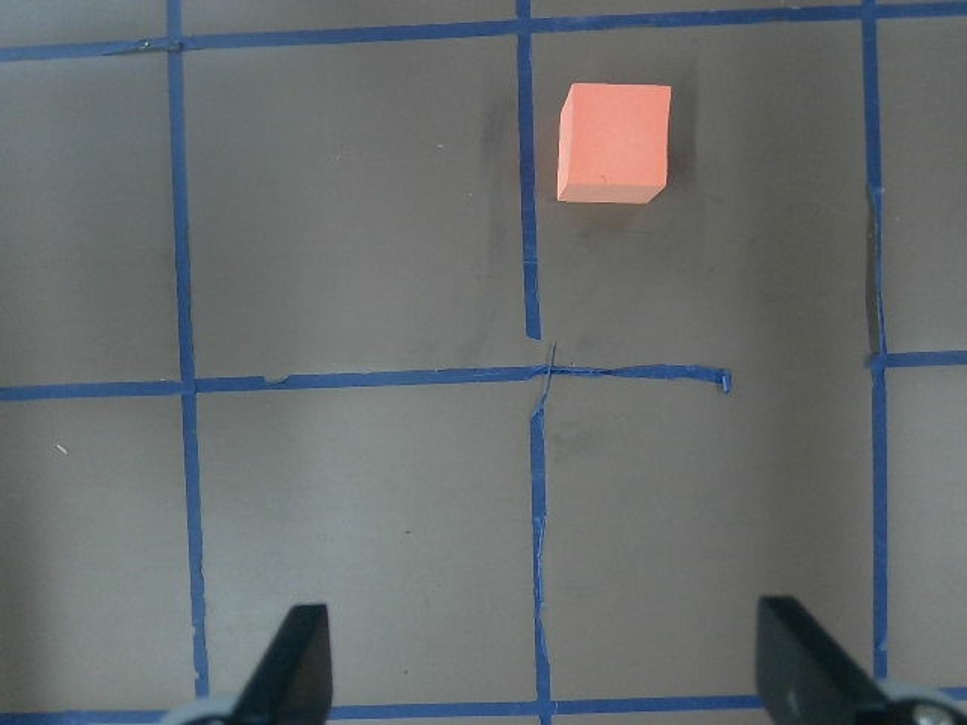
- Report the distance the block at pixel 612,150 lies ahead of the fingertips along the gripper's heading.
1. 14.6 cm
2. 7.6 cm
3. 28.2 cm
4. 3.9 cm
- 3. 28.2 cm
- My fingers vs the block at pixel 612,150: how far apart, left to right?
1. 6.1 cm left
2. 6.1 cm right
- 2. 6.1 cm right
